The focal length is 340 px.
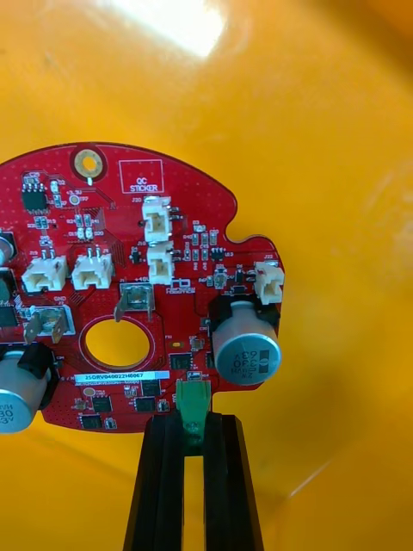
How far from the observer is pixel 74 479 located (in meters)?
0.207

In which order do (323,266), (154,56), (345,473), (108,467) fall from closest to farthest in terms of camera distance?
(154,56) < (323,266) < (345,473) < (108,467)

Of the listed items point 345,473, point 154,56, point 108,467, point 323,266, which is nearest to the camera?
point 154,56

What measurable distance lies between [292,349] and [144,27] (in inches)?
6.15

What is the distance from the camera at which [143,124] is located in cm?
13.8

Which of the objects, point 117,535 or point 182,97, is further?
point 117,535

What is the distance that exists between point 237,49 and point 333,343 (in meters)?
0.140

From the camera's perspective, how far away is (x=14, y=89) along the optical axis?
136mm

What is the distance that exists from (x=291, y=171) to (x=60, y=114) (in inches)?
3.88

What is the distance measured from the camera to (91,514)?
0.677 ft

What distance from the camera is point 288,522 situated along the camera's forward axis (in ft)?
0.678

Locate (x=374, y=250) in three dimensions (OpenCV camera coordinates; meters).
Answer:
(0.080, -0.007, 0.152)

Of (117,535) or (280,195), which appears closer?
(280,195)

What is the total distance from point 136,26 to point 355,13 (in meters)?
0.080

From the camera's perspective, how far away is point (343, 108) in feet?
0.432

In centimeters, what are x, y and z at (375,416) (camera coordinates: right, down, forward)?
(9.9, 8.3, 18.7)

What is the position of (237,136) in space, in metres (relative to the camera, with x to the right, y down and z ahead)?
(0.016, -0.053, 0.138)

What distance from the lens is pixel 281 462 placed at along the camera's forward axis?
8.01 inches

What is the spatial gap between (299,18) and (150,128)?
0.223 feet

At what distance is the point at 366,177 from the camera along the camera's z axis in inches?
5.54

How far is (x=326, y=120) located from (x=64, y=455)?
0.761 ft

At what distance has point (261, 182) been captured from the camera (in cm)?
14.4

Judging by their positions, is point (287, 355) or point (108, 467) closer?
point (287, 355)
